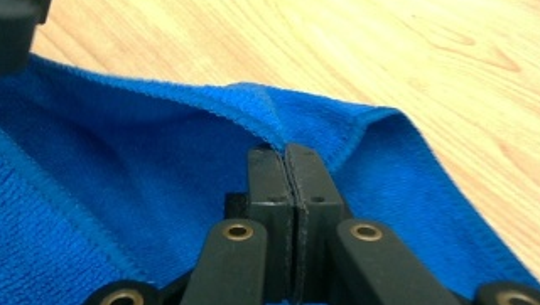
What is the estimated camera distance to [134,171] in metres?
0.136

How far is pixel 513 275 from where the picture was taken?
0.364 feet

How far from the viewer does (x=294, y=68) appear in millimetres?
188

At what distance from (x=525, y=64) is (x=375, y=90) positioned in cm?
8.1

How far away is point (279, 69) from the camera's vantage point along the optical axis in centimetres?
18.7

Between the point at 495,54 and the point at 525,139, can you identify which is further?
the point at 495,54

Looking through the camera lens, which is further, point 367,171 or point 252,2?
point 252,2

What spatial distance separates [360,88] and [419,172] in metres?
0.060

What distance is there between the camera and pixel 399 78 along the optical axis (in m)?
0.186

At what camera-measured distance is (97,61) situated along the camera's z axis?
0.187 m

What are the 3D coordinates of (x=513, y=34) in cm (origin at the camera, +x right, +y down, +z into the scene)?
(13.2, -6.4, 20.6)

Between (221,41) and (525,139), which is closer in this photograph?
(525,139)

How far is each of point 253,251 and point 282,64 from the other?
0.140 m

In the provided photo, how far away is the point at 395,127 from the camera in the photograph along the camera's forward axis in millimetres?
142

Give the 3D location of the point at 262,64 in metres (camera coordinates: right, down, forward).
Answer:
(-0.004, -0.045, 0.189)

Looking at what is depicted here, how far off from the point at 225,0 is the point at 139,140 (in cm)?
12.0

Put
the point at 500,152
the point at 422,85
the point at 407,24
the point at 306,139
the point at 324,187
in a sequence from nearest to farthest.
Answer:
the point at 324,187 → the point at 306,139 → the point at 500,152 → the point at 422,85 → the point at 407,24

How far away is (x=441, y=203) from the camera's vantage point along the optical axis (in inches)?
5.14

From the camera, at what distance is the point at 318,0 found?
219 mm

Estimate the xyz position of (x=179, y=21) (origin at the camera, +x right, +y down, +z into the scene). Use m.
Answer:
(-0.052, -0.076, 0.207)

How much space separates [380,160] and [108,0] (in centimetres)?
18.6

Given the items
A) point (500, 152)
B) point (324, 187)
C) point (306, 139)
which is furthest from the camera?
point (500, 152)
